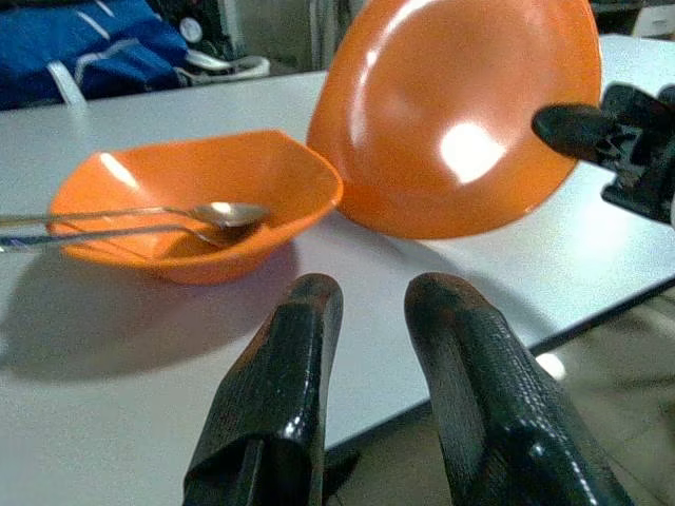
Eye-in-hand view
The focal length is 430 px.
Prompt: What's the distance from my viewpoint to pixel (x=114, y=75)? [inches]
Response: 29

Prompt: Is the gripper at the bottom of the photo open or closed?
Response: It is open.

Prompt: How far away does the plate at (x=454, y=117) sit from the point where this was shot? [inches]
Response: 13

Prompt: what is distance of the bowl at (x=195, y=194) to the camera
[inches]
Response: 14

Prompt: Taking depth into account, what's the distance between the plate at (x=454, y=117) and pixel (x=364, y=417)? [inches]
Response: 9

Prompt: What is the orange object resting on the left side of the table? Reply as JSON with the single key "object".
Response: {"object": "bowl"}

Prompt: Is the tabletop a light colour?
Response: Yes, the tabletop is a light colour.

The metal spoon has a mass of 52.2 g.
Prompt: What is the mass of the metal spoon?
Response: 52.2 g

